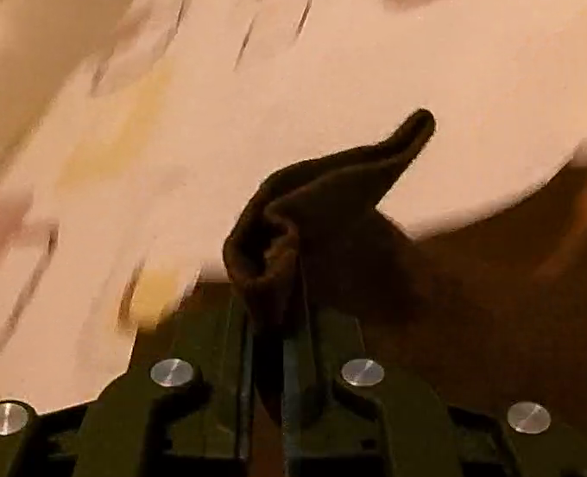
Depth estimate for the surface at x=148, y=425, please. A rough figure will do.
Around 8 cm.
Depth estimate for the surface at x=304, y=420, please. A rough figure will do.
Around 8 cm.
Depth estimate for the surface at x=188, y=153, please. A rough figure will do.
Around 57 cm.
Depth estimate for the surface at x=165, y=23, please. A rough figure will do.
Around 96 cm.
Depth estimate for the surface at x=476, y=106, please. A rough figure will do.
Around 36 cm.
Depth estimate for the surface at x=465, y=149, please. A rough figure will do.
Around 34 cm.
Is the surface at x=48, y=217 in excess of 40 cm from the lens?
Yes
